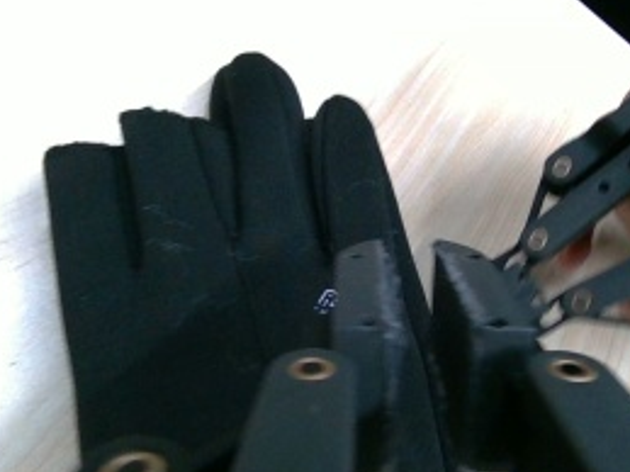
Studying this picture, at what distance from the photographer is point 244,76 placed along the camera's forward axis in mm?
197

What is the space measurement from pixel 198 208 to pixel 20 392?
0.211 ft

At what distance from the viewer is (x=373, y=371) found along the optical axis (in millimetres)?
75

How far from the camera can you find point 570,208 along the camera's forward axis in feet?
0.48

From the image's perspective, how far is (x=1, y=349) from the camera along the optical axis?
136 mm

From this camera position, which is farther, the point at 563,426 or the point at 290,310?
the point at 290,310

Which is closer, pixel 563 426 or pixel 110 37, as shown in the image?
pixel 563 426

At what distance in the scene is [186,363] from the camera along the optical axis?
126 mm

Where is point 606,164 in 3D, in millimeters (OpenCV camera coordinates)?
(83, -20, 143)

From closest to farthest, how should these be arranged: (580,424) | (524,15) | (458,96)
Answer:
(580,424) < (458,96) < (524,15)

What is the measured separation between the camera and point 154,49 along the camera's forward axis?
0.20 metres

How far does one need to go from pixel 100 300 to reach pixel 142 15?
0.421ft

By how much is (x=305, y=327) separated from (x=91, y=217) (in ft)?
0.21

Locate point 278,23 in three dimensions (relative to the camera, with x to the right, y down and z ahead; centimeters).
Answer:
(-1.5, -9.3, 23.5)

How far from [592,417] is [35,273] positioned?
5.43 inches

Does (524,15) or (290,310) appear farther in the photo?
(524,15)

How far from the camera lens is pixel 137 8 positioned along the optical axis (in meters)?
0.21

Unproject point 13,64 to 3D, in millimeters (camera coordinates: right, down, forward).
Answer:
(-96, -55, 179)

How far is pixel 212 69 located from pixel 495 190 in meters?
0.13

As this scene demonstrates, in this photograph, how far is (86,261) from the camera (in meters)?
0.14

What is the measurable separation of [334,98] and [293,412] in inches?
6.39

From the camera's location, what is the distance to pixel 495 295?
0.279 feet

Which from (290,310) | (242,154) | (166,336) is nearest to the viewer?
(166,336)
